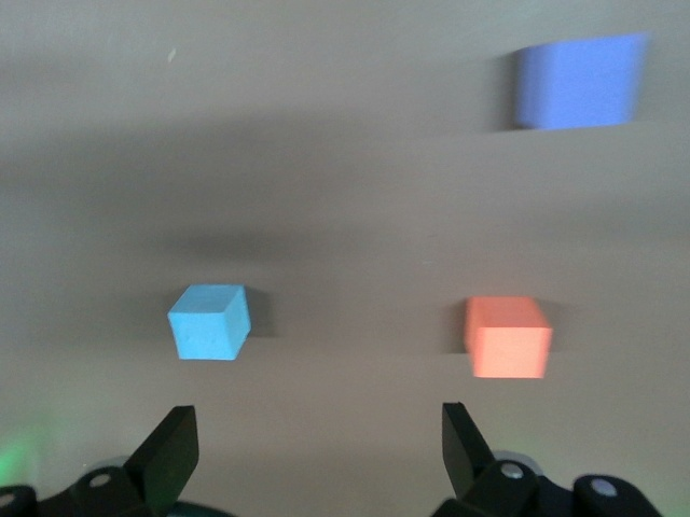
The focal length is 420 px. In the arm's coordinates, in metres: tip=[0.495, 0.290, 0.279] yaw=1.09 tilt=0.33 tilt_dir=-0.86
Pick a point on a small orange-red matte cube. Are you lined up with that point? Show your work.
Small orange-red matte cube: pixel (507, 327)
Spot straight below the gripper: (368, 206)
Offset right in the image: about 0.139 m
Offset up in the image: about -0.104 m
Image right, in the arm's axes = (cos(yaw), sin(yaw)) = (cos(1.09), sin(1.09)) = (0.462, 0.887)
Image up, in the arm's axes = (-sin(yaw), cos(yaw)) = (-0.887, 0.462)
Move = offset right * image right + offset up * image up = 0.139 * (0.462, 0.887) + (-0.104) * (-0.887, 0.462) = (0.156, 0.075) m
Target = tip + move = (0.495, 0.290) + (0.156, 0.075) = (0.651, 0.365) m
Distance to move = sqrt(0.156^2 + 0.075^2) = 0.173 m
Lined up (within 0.02 m)? 0.173 >= 0.02, so no
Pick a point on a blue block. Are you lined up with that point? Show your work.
Blue block: pixel (580, 83)
Spot straight below the gripper: (368, 206)
Offset right in the image: about 0.160 m
Offset up in the image: about 0.113 m
Image right, in the arm's axes = (cos(yaw), sin(yaw)) = (cos(1.09), sin(1.09)) = (0.462, 0.887)
Image up, in the arm's axes = (-sin(yaw), cos(yaw)) = (-0.887, 0.462)
Move = offset right * image right + offset up * image up = 0.160 * (0.462, 0.887) + 0.113 * (-0.887, 0.462) = (-0.026, 0.194) m
Target = tip + move = (0.495, 0.290) + (-0.026, 0.194) = (0.469, 0.484) m
Distance to move = sqrt((-0.026)^2 + 0.194^2) = 0.196 m
Lined up (within 0.02 m)? 0.196 >= 0.02, so no
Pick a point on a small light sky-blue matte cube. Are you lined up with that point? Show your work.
Small light sky-blue matte cube: pixel (209, 317)
Spot straight below the gripper: (368, 206)
Offset right in the image: about -0.155 m
Offset up in the image: about -0.102 m
Image right, in the arm's axes = (cos(yaw), sin(yaw)) = (cos(1.09), sin(1.09)) = (0.462, 0.887)
Image up, in the arm's axes = (-sin(yaw), cos(yaw)) = (-0.887, 0.462)
Move = offset right * image right + offset up * image up = -0.155 * (0.462, 0.887) + (-0.102) * (-0.887, 0.462) = (0.019, -0.185) m
Target = tip + move = (0.495, 0.290) + (0.019, -0.185) = (0.514, 0.105) m
Distance to move = sqrt(0.019^2 + (-0.185)^2) = 0.186 m
Lined up (within 0.02 m)? 0.186 >= 0.02, so no
